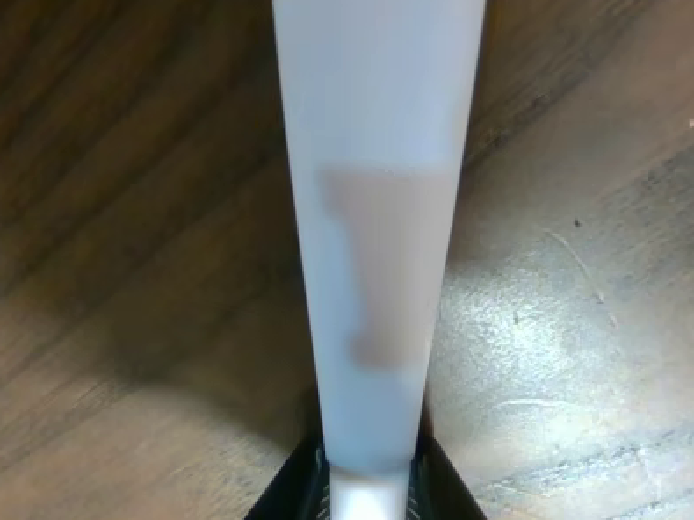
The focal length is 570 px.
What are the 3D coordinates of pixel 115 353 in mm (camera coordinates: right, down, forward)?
(-35, 14, 87)

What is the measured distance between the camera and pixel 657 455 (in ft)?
0.310

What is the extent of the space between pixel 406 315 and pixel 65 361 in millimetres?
53

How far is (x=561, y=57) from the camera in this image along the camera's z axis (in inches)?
2.60

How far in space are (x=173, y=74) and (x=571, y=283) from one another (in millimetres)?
59

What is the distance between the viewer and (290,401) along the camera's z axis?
90mm

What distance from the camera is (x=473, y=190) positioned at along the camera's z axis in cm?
7.4

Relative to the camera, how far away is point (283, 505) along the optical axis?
0.072 metres

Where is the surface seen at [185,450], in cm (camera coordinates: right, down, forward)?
(-2.7, 3.2, 9.6)

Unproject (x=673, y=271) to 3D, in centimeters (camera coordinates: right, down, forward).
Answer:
(4.6, 0.2, 7.8)

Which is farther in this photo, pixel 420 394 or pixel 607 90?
pixel 420 394

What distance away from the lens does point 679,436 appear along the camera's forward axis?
9.2cm

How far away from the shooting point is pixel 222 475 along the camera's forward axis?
0.323ft

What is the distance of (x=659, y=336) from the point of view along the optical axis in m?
0.083

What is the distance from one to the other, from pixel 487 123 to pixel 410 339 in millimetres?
32

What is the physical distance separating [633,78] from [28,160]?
75 millimetres

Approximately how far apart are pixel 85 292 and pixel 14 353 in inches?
0.67

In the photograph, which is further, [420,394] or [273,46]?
[420,394]

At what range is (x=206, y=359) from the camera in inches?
3.43

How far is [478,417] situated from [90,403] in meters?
0.062
